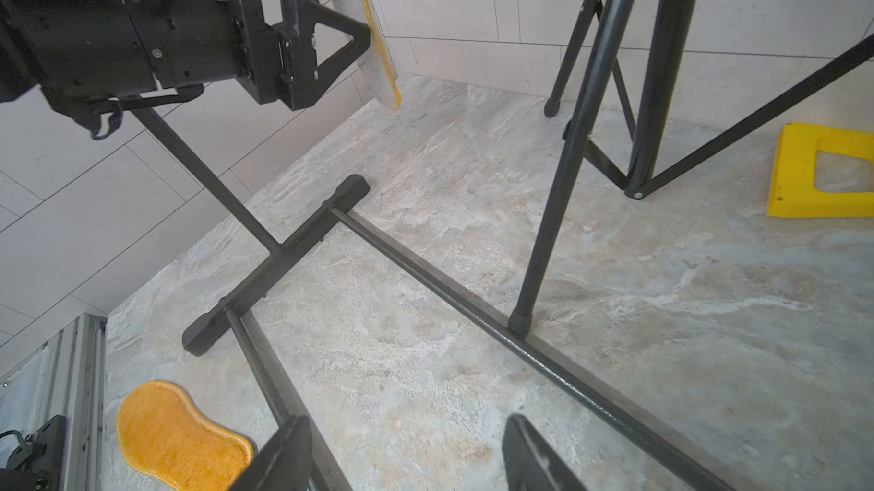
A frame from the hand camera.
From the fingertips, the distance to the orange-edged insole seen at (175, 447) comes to 38.1 cm.
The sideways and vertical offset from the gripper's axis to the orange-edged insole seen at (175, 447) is 24.6 cm left and 24.8 cm down.
